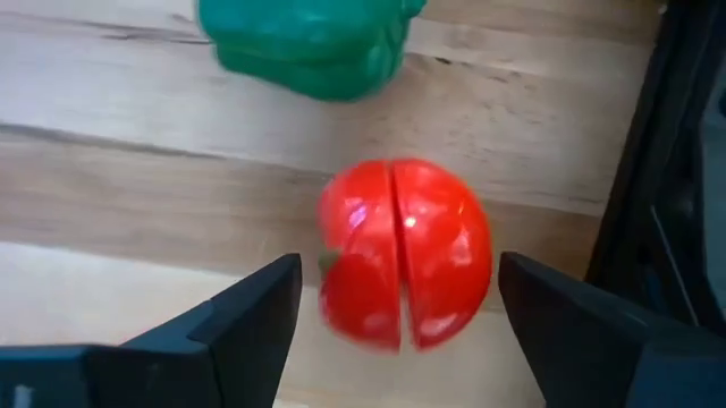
So how far is the surface at (598, 346) from the surface at (382, 241)? 4.7 centimeters.
Is the separation between the surface at (446, 368) and the camera under 30 centimeters? Reply YES or NO. YES.
What distance is there between the surface at (446, 368) and the surface at (258, 161)? 11.3 centimeters.
What distance separates the surface at (258, 161) from the camera? 13.3 centimeters.
Please determine how far apart the surface at (92, 110) and the surface at (691, 118) are. 19.2 centimeters.
Is it the surface at (598, 346) or the surface at (691, 118) that's farther from the camera? The surface at (691, 118).
How far back from the lens is the surface at (382, 241)? 8.6 centimeters.
I'd like the distance from the camera to the surface at (447, 70). 12.5 centimeters.
